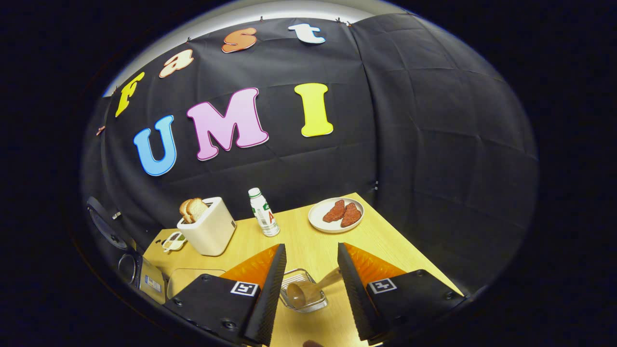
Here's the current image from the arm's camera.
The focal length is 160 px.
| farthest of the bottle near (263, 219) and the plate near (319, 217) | the plate |
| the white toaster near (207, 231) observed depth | 37.8 centimetres |
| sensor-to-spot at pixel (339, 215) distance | 52.3 centimetres |
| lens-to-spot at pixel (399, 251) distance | 31.1 centimetres |
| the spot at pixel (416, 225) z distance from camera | 69.2 centimetres |
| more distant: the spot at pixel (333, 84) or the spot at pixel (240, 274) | the spot at pixel (333, 84) |
